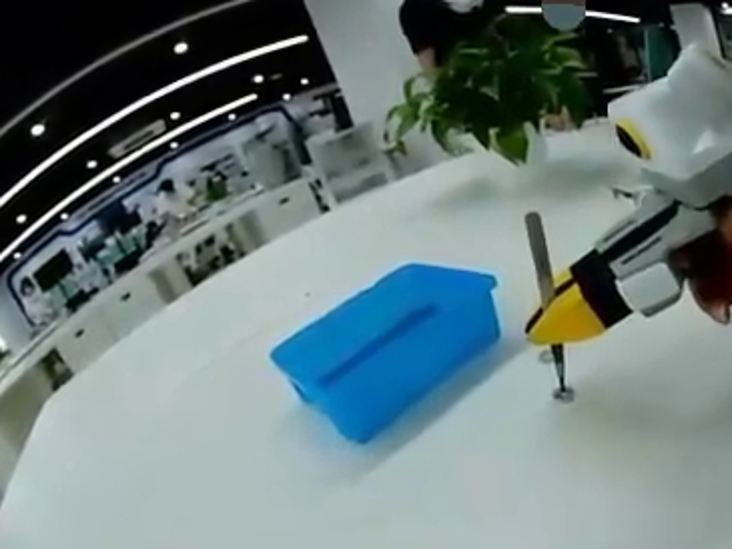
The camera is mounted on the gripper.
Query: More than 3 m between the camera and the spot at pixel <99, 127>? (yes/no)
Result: yes
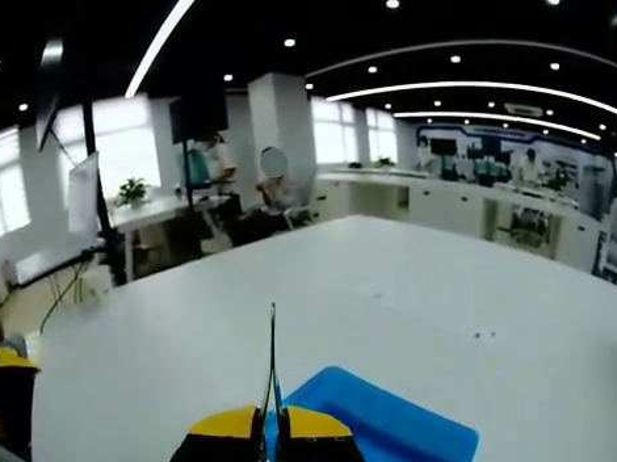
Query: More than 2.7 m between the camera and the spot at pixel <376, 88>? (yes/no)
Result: yes
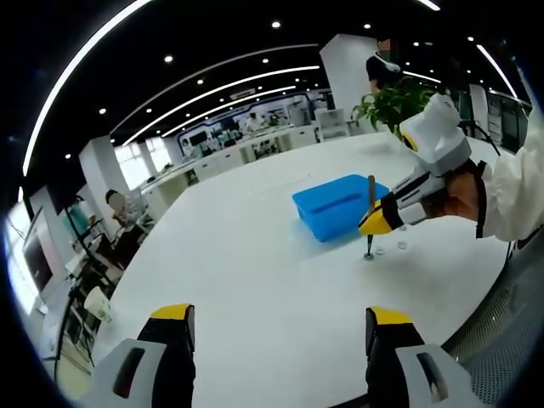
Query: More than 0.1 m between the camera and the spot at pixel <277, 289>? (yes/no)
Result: yes
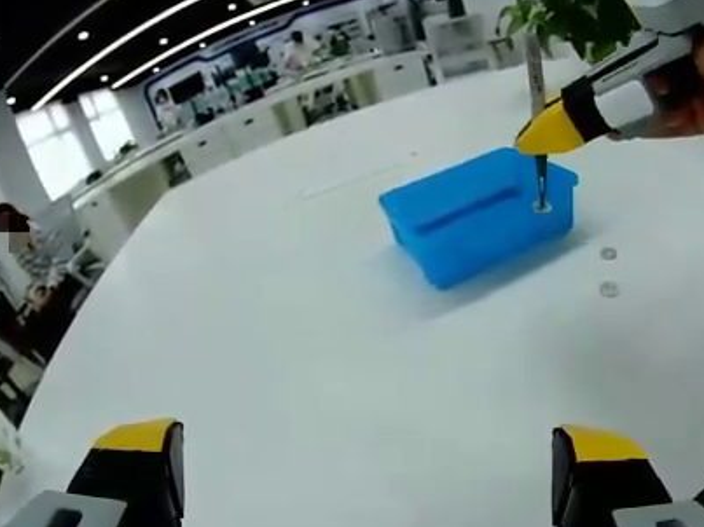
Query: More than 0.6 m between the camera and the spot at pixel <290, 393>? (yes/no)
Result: no
